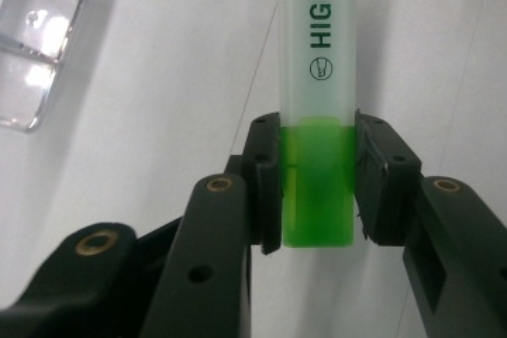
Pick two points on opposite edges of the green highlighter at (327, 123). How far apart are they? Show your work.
True size ≈ 2.0 cm
Opposite edges: (282, 124), (352, 123)
Size in pixels = sqrt((352 - 282)^2 + (124 - 123)^2) = 70 px
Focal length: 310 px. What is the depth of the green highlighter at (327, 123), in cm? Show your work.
Depth = focal length * true size / size in pixels = 310 * 2.0 / 70 = 8.9 cm
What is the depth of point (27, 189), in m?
0.17
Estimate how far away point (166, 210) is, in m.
0.15
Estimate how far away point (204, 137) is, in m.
0.15
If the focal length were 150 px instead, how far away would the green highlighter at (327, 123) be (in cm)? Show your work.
Depth = focal length * true size / size in pixels = 150 * 2.0 / 70 = 4.3 cm
